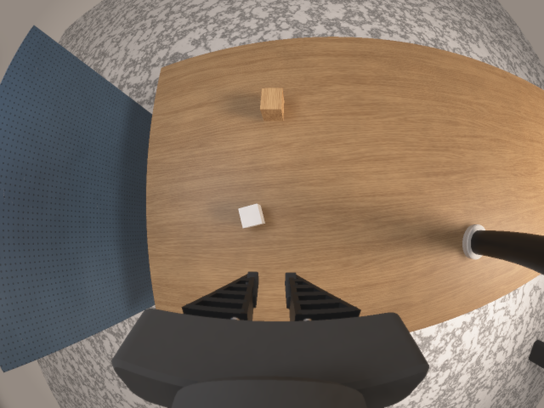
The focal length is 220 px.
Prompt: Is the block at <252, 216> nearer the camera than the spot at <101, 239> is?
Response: Yes.

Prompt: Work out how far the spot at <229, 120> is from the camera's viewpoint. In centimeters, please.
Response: Roughly 49.8 cm from the viewpoint.

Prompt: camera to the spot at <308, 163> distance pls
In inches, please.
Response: Roughly 18.3 in from the viewpoint.

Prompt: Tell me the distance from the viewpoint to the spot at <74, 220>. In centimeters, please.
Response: 43.8 cm or so.

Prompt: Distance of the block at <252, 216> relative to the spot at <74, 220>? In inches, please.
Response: It's about 20.3 in.

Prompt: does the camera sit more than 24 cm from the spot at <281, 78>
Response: Yes.

